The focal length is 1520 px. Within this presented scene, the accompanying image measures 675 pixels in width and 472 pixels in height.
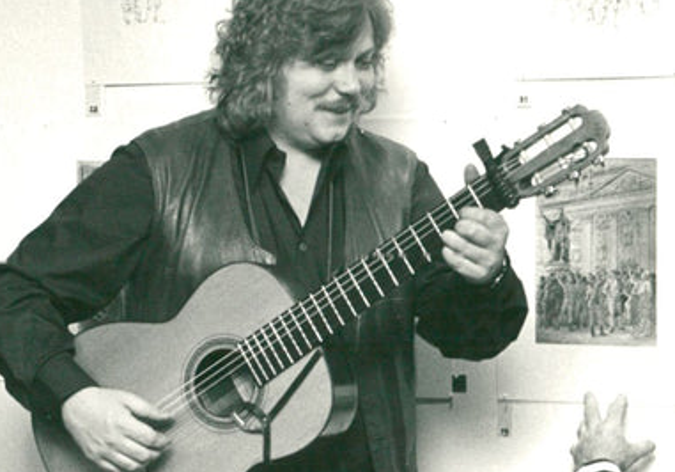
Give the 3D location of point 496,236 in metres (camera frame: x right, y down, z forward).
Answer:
(0.25, 0.00, 2.40)

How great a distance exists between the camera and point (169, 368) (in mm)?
2615

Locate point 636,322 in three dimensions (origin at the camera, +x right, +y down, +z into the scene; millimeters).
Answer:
(556, 160, 2844)

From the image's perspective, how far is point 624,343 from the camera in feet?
9.36

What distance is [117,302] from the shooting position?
3.03 m

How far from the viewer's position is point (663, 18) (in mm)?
2803

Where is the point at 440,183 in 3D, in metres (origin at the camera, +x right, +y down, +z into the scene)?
(0.20, -0.10, 2.94)

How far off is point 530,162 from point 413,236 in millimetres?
222

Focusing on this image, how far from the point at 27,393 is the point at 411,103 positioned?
928 millimetres

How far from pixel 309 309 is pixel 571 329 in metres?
0.61

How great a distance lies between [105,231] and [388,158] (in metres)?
0.52

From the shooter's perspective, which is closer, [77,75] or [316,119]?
[316,119]

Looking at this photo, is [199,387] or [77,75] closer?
[199,387]

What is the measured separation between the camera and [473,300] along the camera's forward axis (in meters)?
2.54

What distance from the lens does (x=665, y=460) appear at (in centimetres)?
283

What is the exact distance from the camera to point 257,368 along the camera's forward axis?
255cm

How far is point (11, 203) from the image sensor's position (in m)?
3.31

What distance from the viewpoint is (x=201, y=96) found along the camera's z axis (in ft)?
10.3

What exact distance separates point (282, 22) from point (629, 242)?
775 millimetres

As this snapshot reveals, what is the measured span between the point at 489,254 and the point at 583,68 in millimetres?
601
